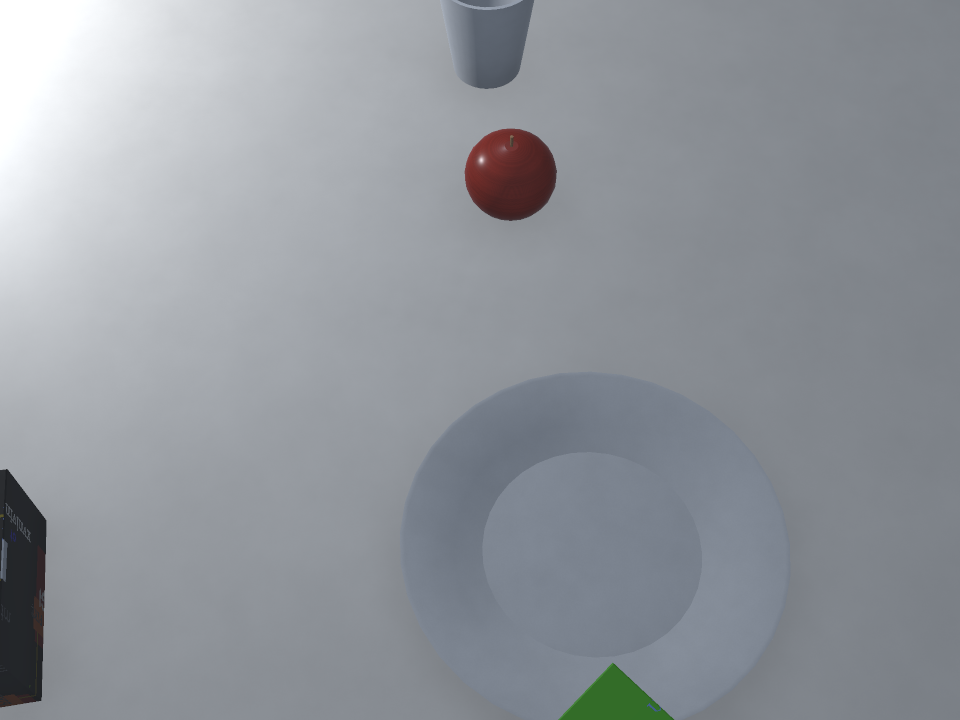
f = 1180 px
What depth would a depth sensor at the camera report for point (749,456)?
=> 795mm
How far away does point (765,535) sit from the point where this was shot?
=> 770mm
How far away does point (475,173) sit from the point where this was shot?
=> 892mm
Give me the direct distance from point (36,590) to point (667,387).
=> 447mm
